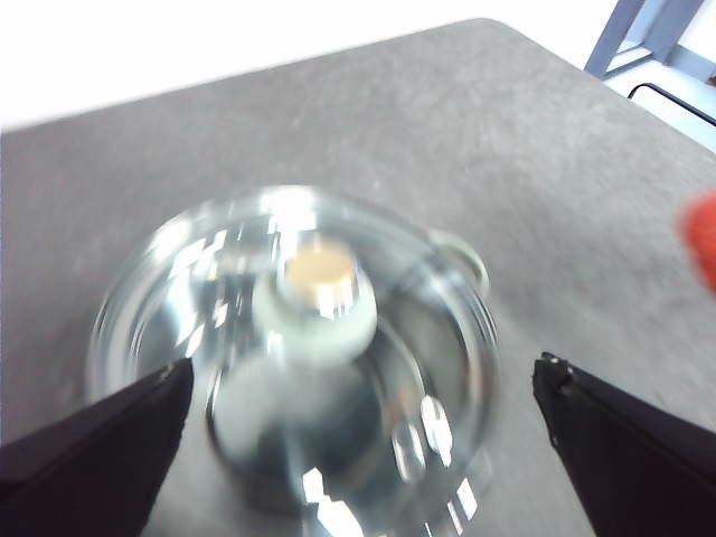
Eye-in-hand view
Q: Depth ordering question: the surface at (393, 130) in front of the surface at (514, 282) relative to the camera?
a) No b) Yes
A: a
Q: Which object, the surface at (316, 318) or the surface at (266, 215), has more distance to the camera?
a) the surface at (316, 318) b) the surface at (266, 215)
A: b
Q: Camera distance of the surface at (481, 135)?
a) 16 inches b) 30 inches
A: b
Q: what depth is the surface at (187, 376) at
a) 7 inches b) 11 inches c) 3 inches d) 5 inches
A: d
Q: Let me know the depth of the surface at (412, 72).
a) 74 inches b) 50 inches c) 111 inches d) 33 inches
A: d
